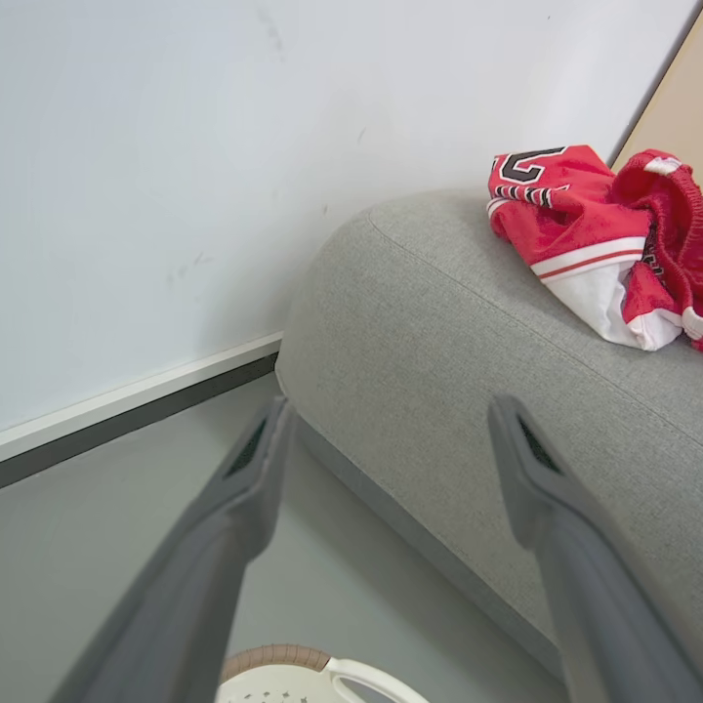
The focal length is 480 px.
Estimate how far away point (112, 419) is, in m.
0.526
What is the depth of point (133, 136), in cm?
36.7
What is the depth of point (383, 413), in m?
0.449
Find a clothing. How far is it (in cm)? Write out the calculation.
Pixel: (610, 232)
Edge pixels: (566, 305), (694, 186)
Size in pixels = √((694 − 566)² + (305 − 186)²) = 175 px
Real size ≈ 13.1 cm
Depth = focal length × real size ÷ size in pixels = 480 × 13.1 ÷ 175 = 35.9 cm
